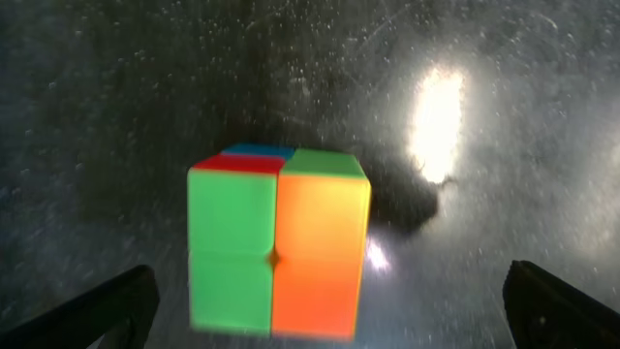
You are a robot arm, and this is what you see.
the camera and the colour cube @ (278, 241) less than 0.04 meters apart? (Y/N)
N
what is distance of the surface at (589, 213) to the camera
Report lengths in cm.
The camera is 13.6 centimeters from the surface at (589, 213).
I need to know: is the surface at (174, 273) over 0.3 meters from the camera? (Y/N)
N
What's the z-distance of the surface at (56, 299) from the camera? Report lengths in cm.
About 15.4 centimeters from the camera.
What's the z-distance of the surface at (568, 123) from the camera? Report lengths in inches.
Maybe 5.1 inches.
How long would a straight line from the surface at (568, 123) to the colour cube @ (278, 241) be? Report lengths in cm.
12.7 centimeters or so.
